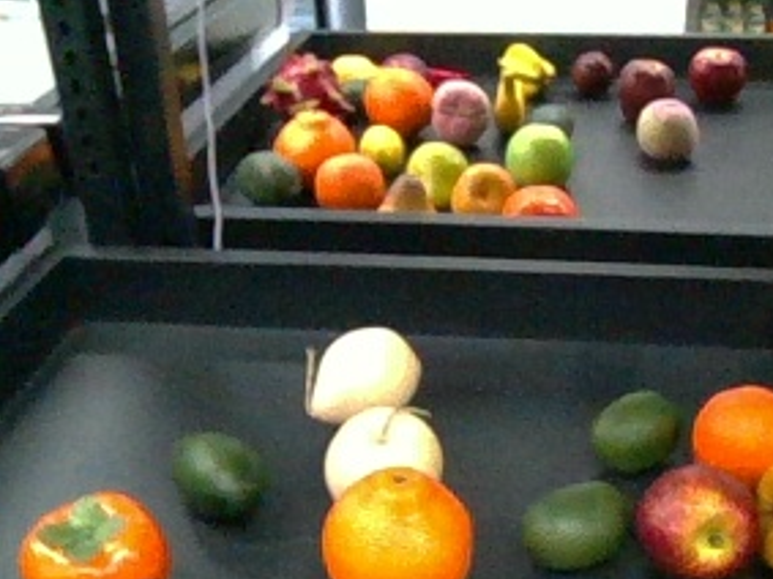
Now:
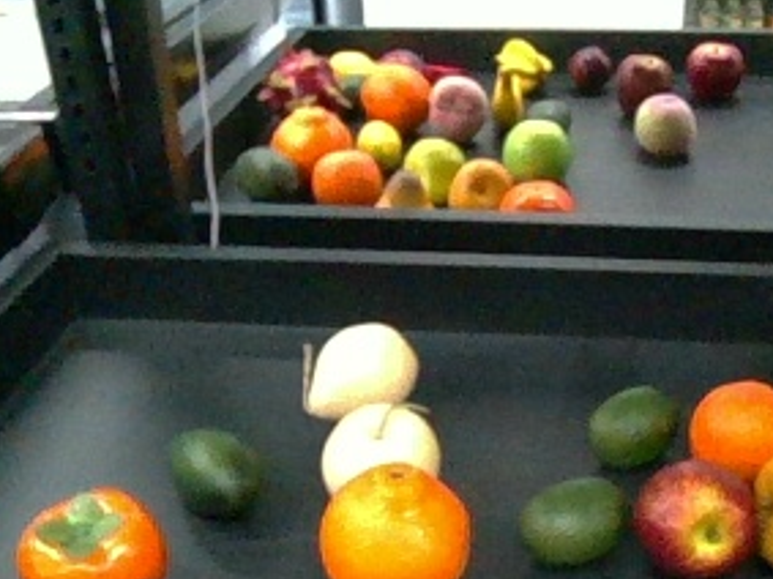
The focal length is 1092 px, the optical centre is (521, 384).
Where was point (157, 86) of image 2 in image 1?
[160, 89]
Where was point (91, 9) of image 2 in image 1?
[95, 12]
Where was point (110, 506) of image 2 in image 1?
[113, 509]
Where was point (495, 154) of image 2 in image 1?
[498, 158]
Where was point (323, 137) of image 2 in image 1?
[326, 141]
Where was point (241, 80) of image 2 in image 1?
[244, 83]
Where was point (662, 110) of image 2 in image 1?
[664, 115]
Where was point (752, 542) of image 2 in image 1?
[754, 546]
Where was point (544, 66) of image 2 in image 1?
[547, 71]
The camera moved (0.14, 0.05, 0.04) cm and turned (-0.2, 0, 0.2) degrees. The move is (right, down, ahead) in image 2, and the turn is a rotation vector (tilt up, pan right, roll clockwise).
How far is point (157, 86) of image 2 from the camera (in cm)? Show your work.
Same point in image 1: (160, 89)
Lens distortion: small
Corrected for the turn = (160, 89) rotated by (0.2, 0, -0.2) degrees = (159, 86)
Shift in x = 159 - 157 = 2 px, too small to triangulate
Depth by eye: about 100.3 cm
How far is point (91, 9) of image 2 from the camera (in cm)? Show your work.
Same point in image 1: (95, 12)
Lens distortion: small
Corrected for the turn = (95, 12) rotated by (0.2, 0, -0.2) degrees = (93, 9)
Shift in x = 93 - 91 = 2 px, too small to triangulate
Depth by eye: about 93.7 cm
